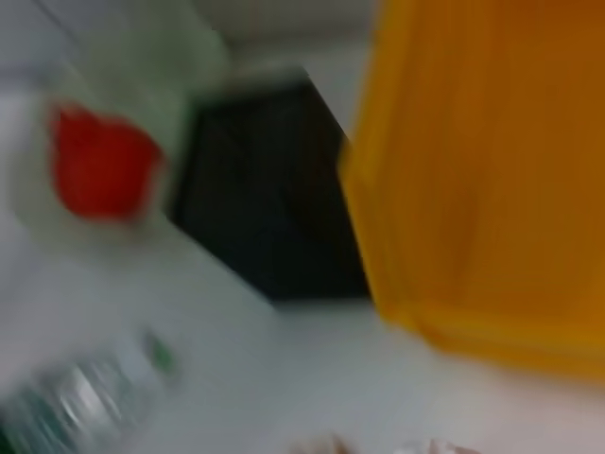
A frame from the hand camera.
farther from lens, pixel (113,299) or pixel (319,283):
pixel (113,299)
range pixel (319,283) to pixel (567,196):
0.142 meters
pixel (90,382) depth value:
0.414 meters
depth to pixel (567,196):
0.313 meters
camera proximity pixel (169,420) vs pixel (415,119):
pixel (415,119)
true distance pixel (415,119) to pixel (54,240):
0.323 meters
